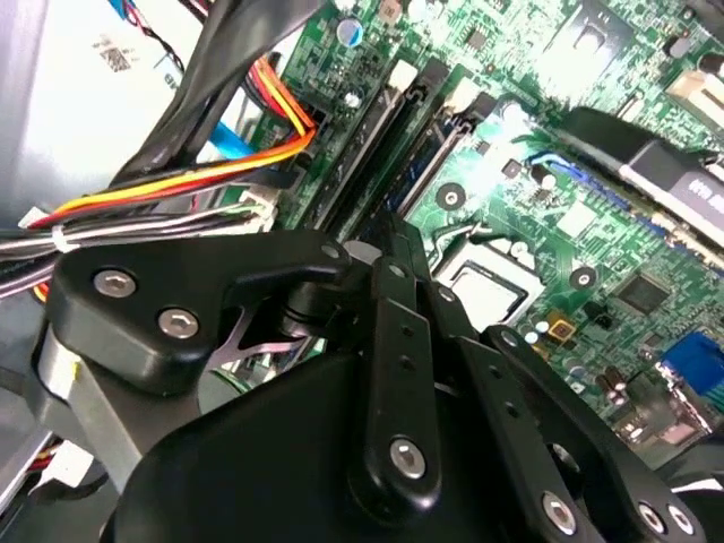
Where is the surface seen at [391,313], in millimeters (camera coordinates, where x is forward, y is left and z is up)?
(98, -7, -10)

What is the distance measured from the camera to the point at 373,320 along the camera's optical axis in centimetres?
9.4

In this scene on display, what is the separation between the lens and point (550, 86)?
162mm

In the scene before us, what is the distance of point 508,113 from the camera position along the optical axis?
0.547ft

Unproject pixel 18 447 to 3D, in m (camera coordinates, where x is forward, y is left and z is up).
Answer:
(0.140, 0.108, -0.057)

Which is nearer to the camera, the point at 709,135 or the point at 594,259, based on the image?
the point at 709,135

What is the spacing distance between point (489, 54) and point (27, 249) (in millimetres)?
161

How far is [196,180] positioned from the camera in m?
0.13

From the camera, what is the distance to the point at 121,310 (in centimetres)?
7.0

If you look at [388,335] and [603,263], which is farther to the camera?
[603,263]

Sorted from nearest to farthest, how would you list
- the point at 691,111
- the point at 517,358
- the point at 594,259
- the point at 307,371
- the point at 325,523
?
the point at 325,523, the point at 307,371, the point at 517,358, the point at 691,111, the point at 594,259

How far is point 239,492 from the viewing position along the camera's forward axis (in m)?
0.06

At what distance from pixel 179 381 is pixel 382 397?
0.03 m

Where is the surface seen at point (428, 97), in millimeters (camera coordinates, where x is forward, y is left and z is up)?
(150, -23, 57)

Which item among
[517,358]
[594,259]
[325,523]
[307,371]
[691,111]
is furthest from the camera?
[594,259]

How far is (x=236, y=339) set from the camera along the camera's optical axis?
10.2 cm

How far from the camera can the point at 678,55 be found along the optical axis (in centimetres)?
15.4

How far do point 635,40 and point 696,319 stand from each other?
13.8 cm

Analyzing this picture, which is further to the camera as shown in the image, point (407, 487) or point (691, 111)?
point (691, 111)

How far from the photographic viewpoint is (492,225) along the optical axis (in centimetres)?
19.0

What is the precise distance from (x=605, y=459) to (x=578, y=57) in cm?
13.5

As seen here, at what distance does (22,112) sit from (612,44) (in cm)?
23.2

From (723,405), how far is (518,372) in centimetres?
15.6
